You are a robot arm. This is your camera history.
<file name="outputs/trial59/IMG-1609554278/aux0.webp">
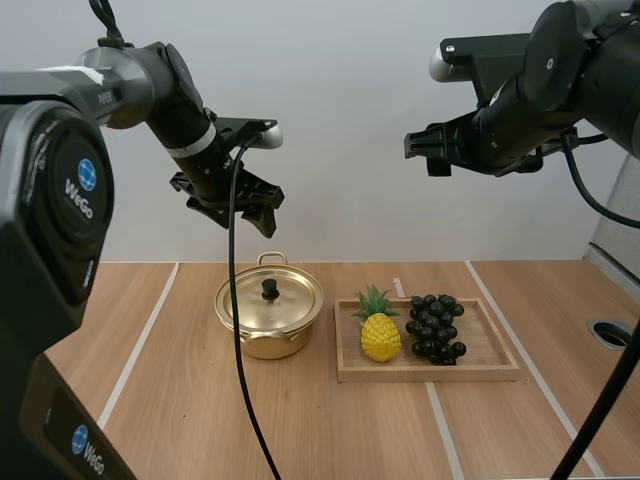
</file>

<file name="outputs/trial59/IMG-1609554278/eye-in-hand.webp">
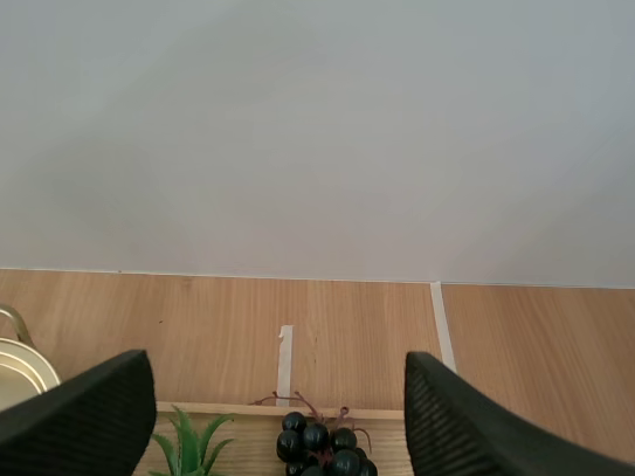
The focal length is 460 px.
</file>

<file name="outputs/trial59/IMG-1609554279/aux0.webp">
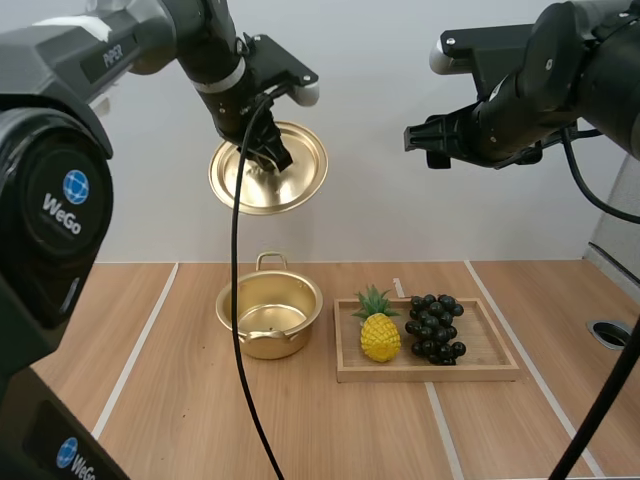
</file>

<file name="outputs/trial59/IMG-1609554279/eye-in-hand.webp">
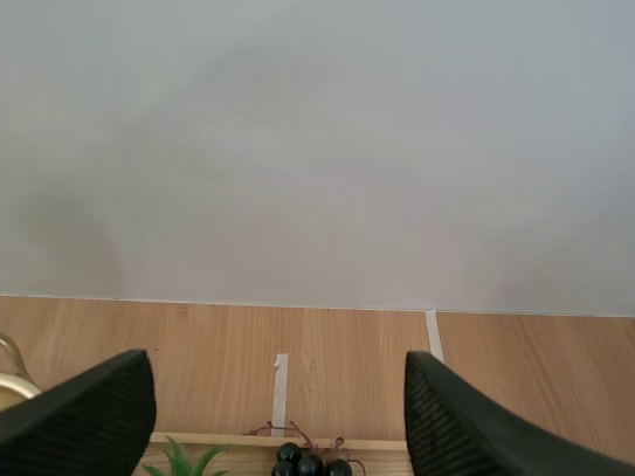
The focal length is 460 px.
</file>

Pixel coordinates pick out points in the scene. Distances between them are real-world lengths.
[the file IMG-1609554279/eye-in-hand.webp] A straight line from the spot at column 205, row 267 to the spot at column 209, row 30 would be 24 centimeters long.
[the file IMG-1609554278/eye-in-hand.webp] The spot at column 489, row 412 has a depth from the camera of 8 centimeters.
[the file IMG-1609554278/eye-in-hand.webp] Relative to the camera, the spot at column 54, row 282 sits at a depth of 50 centimeters.
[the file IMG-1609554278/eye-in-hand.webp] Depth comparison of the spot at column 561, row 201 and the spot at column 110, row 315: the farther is the spot at column 110, row 315.
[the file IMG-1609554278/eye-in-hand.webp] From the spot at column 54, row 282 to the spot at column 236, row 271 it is 20 centimeters.
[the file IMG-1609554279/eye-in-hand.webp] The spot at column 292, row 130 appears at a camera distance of 34 centimeters.
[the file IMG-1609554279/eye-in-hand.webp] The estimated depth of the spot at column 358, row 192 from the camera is 38 centimeters.
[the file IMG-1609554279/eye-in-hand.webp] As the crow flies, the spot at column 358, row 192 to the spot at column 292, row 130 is 8 centimeters.
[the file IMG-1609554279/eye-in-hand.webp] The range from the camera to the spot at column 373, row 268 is 46 centimeters.
